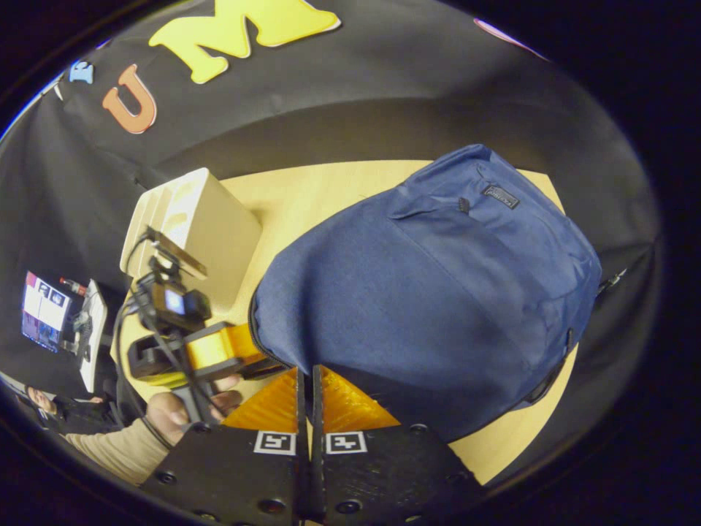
The difference in camera distance, point (136, 199) minus the cream bookshelf located at (193, 226), is twenty-five centimetres.
The difference in camera distance, point (110, 281) minus the table located at (310, 191), is twenty-seven centimetres.
The difference in camera distance, point (155, 204) minus point (259, 416), is thirty-four centimetres.
